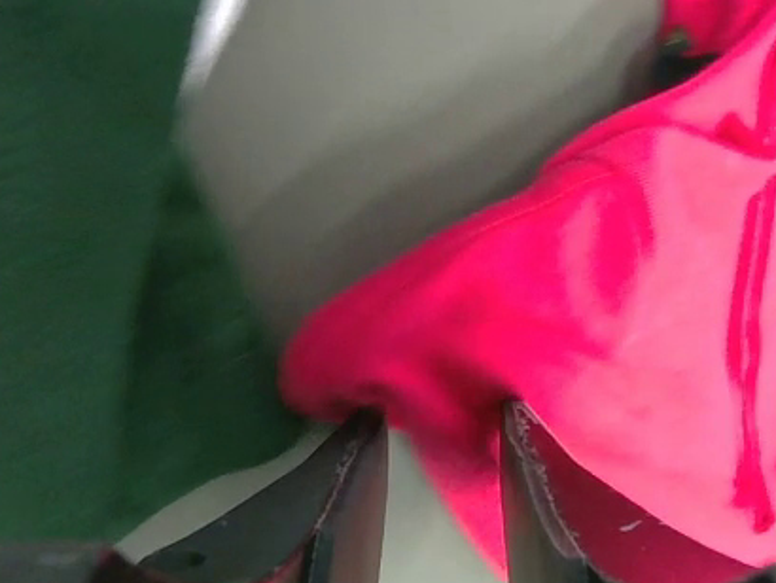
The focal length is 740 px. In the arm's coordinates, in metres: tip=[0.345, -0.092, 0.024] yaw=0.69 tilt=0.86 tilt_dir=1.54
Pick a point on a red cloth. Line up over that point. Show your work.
Red cloth: pixel (756, 296)
Spot straight below the gripper: (440, 420)
Offset right in the picture ≈ 0.109 m
Offset up in the picture ≈ 0.011 m
Picture right, in the arm's axes = (cos(yaw), sin(yaw)) = (cos(0.69), sin(0.69)) = (0.771, 0.637)
Picture up, in the arm's axes = (-sin(yaw), cos(yaw)) = (-0.637, 0.771)
Move = offset right · picture right + offset up · picture up = 0.109 · (0.771, 0.637) + 0.011 · (-0.637, 0.771) = (0.077, 0.078) m
Goal = tip + move = (0.345, -0.092) + (0.077, 0.078) = (0.422, -0.014) m
Distance to move = √(0.077² + 0.078²) = 0.110 m
Lined up already (within 0.02 m)? 0.110 ≥ 0.02, so no
